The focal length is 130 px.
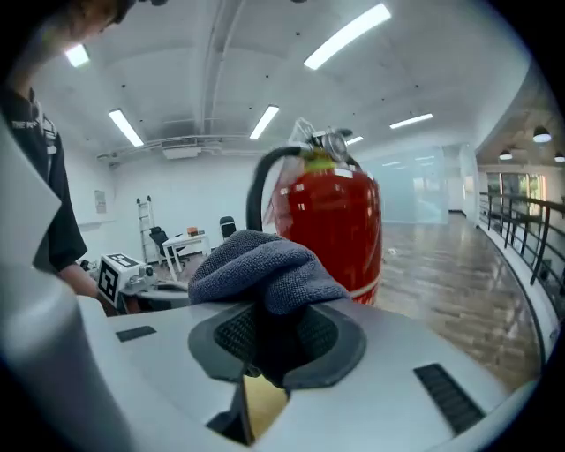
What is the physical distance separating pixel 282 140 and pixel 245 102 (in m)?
1.963

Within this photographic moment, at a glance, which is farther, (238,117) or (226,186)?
(226,186)

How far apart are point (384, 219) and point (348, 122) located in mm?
3793

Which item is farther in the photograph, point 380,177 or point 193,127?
point 380,177

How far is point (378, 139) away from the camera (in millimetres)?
3766

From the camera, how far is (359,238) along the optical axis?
12.3 cm

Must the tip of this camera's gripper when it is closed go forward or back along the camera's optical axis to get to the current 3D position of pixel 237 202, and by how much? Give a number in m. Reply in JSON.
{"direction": "forward", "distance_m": 4.053}

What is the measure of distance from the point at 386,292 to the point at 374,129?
551.2cm

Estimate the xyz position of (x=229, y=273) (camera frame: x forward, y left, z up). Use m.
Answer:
(0.076, 0.031, -0.030)

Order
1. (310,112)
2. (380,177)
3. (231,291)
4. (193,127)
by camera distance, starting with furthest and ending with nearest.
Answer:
1. (380,177)
2. (310,112)
3. (193,127)
4. (231,291)

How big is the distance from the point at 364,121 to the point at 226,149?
475.9 cm

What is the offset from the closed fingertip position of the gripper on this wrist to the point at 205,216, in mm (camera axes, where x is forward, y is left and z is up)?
(3609, 2256, 283)

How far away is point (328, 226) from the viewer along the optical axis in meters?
0.118

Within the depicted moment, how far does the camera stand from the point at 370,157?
4.263 meters

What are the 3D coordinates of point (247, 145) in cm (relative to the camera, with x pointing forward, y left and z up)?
(373.1, 101.4, 245.8)

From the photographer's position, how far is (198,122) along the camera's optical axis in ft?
8.179

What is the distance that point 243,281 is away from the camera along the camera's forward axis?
76mm

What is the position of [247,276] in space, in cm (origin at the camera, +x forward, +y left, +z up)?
(7.6, 2.0, -3.2)

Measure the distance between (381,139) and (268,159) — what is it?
5950 mm

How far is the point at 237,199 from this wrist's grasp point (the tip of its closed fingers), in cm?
435.0

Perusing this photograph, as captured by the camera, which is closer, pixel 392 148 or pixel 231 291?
pixel 231 291

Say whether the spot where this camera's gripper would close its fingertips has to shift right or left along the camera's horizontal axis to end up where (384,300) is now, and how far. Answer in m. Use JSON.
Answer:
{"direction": "right", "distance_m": 1.145}

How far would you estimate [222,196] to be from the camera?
3.925m

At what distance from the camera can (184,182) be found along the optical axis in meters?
3.338

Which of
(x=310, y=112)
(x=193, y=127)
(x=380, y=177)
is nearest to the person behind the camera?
(x=193, y=127)

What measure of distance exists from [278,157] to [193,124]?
13.218ft

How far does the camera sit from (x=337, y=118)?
3.600 metres
